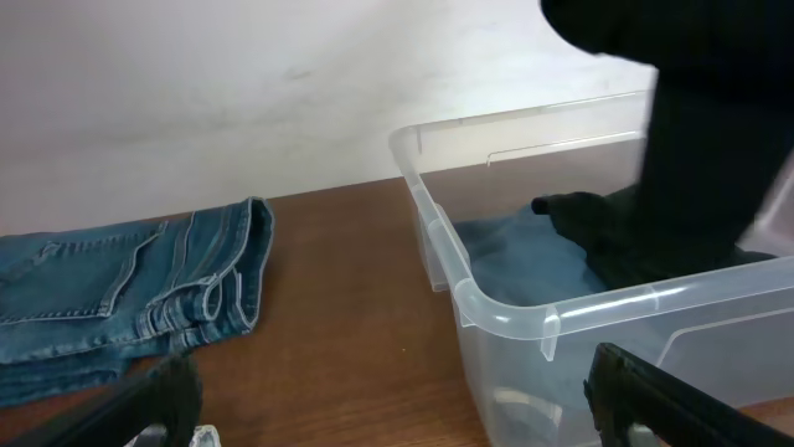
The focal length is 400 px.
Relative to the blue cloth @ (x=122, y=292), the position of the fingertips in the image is lower.
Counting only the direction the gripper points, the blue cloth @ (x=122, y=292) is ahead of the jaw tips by 0.232 m.
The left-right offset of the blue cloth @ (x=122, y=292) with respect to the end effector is 0.255 m left.
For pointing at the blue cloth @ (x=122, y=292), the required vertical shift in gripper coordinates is down.
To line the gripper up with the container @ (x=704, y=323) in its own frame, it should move 0.134 m right and 0.043 m down.
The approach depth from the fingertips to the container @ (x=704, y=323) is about 0.067 m.
